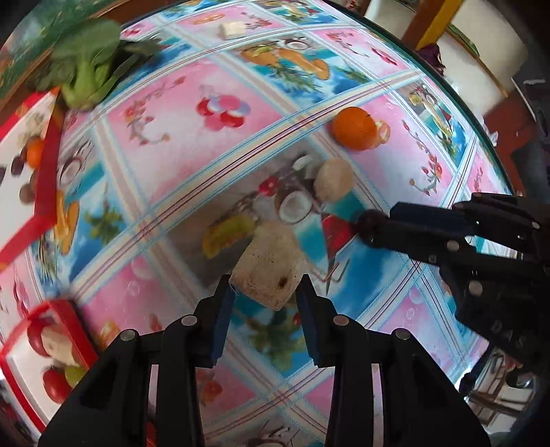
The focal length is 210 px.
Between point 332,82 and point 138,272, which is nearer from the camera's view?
point 138,272

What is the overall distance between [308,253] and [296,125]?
0.330ft

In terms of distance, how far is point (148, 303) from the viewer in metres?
0.119

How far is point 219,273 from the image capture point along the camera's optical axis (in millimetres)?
128

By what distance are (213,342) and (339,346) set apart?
46mm

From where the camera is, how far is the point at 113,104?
15.1cm

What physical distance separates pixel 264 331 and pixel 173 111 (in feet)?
0.608

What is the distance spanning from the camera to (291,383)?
115 millimetres

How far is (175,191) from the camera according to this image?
0.447 ft

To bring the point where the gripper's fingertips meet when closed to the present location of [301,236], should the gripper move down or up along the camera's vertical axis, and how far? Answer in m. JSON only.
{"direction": "up", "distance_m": 0.028}

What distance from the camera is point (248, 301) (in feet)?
0.414

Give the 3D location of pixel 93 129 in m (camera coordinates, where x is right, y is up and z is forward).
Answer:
(-0.170, 0.096, 0.143)

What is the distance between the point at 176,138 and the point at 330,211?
0.423ft

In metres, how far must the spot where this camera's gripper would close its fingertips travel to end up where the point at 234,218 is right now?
0.044

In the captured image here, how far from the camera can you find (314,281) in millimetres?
132

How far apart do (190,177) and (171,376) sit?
0.124 metres

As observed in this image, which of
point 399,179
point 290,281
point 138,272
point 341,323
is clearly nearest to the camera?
point 341,323

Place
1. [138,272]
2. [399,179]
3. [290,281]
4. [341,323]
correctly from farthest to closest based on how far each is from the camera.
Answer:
[399,179] → [138,272] → [290,281] → [341,323]

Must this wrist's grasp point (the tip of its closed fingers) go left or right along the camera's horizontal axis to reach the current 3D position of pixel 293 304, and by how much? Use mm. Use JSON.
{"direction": "right", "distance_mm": 19}

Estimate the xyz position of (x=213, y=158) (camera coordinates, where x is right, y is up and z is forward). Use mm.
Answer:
(-36, 48, 144)

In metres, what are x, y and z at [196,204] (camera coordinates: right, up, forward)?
(-0.045, 0.014, 0.135)

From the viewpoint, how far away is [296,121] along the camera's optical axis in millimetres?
157

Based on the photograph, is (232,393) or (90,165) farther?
(90,165)

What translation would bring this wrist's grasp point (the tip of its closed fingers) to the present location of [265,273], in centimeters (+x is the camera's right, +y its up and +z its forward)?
(0.1, 1.1, -2.8)

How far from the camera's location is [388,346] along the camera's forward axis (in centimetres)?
6.0

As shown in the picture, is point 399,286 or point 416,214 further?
point 399,286

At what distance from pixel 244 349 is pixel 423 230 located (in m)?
0.126
